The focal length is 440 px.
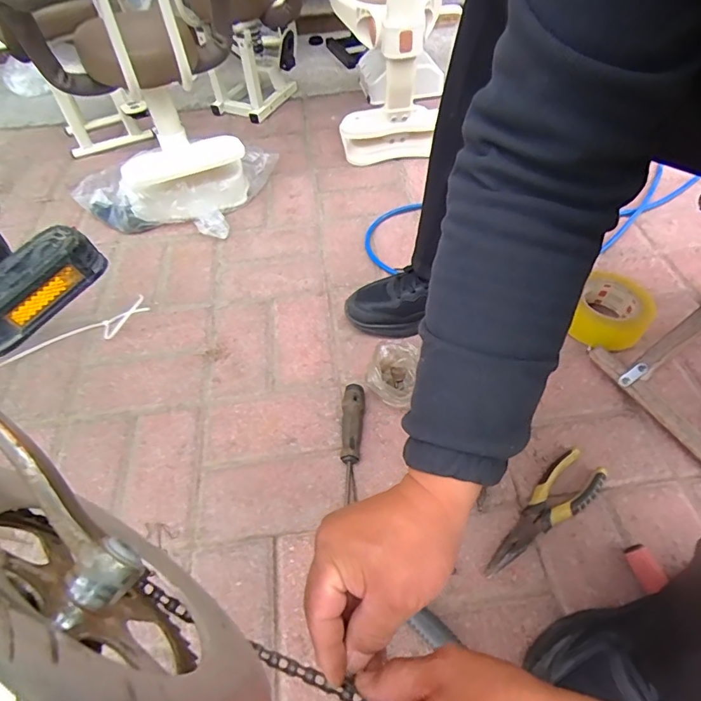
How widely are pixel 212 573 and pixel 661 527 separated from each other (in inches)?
20.58

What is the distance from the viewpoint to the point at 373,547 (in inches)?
10.57

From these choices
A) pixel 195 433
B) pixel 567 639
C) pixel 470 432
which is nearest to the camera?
pixel 470 432

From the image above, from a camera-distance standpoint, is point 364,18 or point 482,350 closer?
point 482,350

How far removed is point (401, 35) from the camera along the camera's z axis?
75.8cm

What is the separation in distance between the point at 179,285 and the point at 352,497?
493mm

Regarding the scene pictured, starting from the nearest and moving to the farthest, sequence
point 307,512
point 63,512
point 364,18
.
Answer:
point 63,512
point 307,512
point 364,18

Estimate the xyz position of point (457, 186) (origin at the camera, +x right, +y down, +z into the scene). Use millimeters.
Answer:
(75, -115, 307)

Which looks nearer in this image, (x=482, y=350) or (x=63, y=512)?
(x=63, y=512)

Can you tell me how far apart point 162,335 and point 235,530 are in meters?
0.351

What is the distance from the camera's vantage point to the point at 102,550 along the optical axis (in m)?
0.216

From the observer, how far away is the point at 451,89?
489 mm

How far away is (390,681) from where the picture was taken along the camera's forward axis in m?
0.253

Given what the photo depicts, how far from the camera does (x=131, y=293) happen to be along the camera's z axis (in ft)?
2.491

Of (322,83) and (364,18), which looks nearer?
(364,18)

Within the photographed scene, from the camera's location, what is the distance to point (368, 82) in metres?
1.085

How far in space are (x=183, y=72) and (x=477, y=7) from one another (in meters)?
0.502

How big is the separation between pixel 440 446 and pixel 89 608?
208 millimetres

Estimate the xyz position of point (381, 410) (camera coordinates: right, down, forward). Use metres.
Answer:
(0.045, 0.085, 0.621)

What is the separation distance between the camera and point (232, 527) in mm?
529

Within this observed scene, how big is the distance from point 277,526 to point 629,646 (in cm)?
36.6

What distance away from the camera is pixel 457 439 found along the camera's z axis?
281 millimetres

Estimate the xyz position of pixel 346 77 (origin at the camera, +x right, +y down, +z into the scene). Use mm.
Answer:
(-12, -778, 1247)
